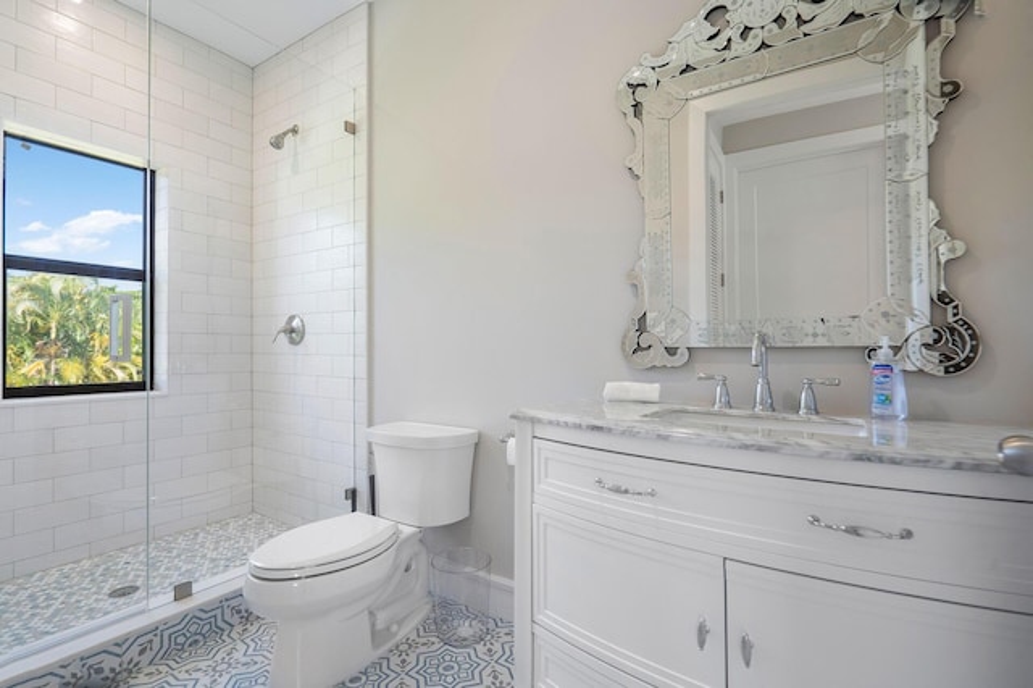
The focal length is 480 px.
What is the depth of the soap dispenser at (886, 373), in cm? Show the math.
Edges: (886, 336), (885, 419)
Actual span: about 19.5 cm
Span in the image = sqrt((886 - 885)^2 + (419 - 336)^2) = 83 px
Depth = focal length * actual span / span in the image = 480 * 19.5 / 83 = 112.8 cm
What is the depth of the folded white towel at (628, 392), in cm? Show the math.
Edges: (602, 391), (660, 393)
Actual span: about 18.0 cm
Span in the image = sqrt((660 - 602)^2 + (393 - 391)^2) = 58 px
Depth = focal length * actual span / span in the image = 480 * 18.0 / 58 = 149.0 cm
